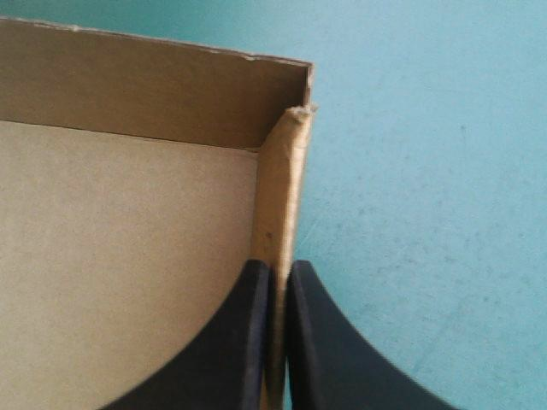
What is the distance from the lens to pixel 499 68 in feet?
0.649

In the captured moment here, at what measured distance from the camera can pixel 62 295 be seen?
175mm

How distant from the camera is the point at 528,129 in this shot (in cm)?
19.7

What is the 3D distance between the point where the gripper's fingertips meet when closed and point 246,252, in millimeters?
57

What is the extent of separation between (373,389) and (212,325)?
0.035 metres

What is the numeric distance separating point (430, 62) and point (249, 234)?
4.54 inches

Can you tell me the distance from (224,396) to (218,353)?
0.015 meters

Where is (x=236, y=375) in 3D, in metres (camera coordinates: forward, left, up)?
(0.068, 0.006, -0.031)

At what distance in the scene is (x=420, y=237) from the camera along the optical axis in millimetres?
194

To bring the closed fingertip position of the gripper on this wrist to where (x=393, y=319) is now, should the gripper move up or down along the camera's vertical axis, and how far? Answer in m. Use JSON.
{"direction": "down", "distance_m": 0.029}

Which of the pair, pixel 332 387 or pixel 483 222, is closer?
pixel 332 387

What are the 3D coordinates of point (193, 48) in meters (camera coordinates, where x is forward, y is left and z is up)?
(0.108, 0.020, 0.035)

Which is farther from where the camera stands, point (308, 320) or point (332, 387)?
point (308, 320)

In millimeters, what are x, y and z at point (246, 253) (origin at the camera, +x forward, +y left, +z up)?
(178, 11, -29)

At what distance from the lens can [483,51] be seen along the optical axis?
0.198 metres

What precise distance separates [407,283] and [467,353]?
0.041 metres

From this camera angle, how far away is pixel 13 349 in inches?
6.83

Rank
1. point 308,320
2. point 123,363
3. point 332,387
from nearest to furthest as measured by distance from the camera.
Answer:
point 332,387 → point 308,320 → point 123,363

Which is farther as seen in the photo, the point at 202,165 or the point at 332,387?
the point at 202,165

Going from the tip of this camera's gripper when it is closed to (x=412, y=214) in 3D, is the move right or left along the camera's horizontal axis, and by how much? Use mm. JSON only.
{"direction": "right", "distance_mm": 63}

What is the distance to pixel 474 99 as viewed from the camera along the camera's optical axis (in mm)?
197

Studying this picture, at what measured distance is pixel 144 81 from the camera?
129 mm

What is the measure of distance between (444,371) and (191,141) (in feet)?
0.500

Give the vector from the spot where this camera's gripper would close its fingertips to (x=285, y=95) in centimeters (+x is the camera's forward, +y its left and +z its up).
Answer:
(0.5, -0.2, 5.9)

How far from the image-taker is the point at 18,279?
0.576ft

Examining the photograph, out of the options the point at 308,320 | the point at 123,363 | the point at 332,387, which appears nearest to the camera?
the point at 332,387
